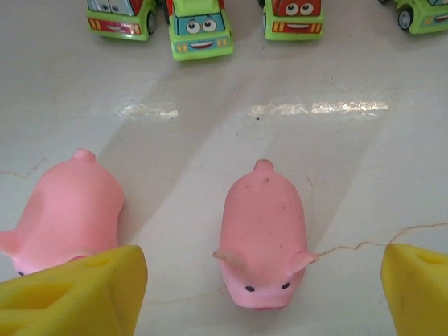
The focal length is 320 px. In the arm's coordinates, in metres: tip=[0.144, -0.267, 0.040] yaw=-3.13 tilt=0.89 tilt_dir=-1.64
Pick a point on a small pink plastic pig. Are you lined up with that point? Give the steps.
Small pink plastic pig: at (261, 243)
Where the gripper would land if lowered straight down: (261, 261)
Error right in the image ≈ 0.000 m
Error up in the image ≈ 0.005 m
Image right, in the arm's axes = (cos(yaw), sin(yaw)) = (cos(-3.13), sin(-3.13)) = (-1.000, -0.012)
Image up, in the arm's axes = (-sin(yaw), cos(yaw)) = (0.012, -1.000)
Move = error right * image right + error up * image up = 0.000 * (-1.000, -0.012) + 0.005 * (0.012, -1.000) = (0.000, -0.005) m
New position = tip + move = (0.144, -0.267) + (0.000, -0.005) = (0.144, -0.272) m
Length of the move = sqrt(0.000^2 + (-0.005)^2) = 0.005 m
Lined up (within 0.02 m)? 0.005 < 0.02, so yes
